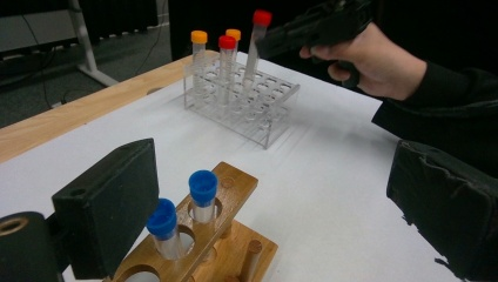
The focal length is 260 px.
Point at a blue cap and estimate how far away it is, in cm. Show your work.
Pixel: (202, 180)
Edge pixels: (203, 170), (203, 205)
Size in pixels = 205 − 170 = 35 px
Real size ≈ 1.9 cm
Distance from the camera = focal length × real size ÷ size in pixels = 260 × 1.9 ÷ 35 = 14.1 cm
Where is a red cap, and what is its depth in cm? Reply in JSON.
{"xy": [262, 18], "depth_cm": 30.8}
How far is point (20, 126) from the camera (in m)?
0.364
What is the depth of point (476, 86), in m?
0.299
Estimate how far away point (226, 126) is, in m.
0.384
